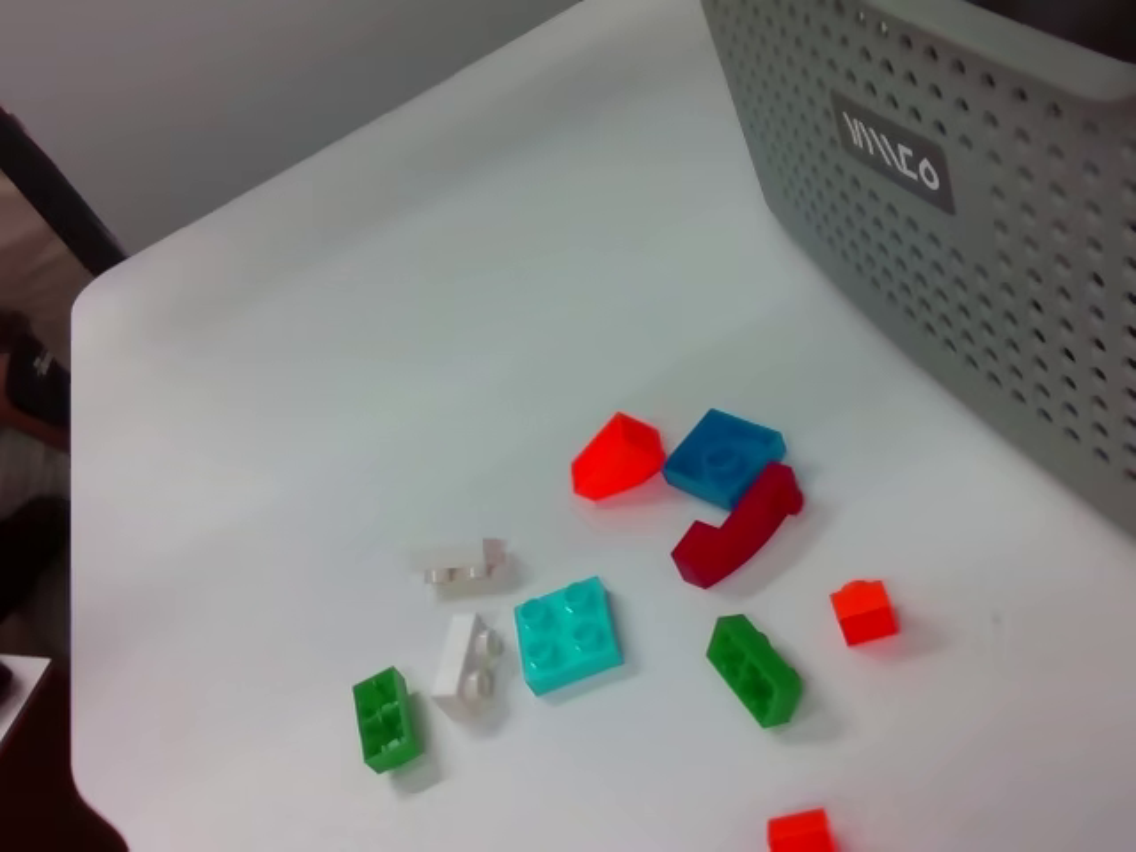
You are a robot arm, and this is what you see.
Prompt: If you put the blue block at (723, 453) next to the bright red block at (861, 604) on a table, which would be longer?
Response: the blue block

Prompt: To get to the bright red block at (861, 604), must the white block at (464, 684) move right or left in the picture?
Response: right

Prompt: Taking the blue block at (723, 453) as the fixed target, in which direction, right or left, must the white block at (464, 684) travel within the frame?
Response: right

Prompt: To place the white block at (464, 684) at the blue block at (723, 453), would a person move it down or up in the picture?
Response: up

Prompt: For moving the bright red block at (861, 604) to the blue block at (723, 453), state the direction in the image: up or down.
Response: up

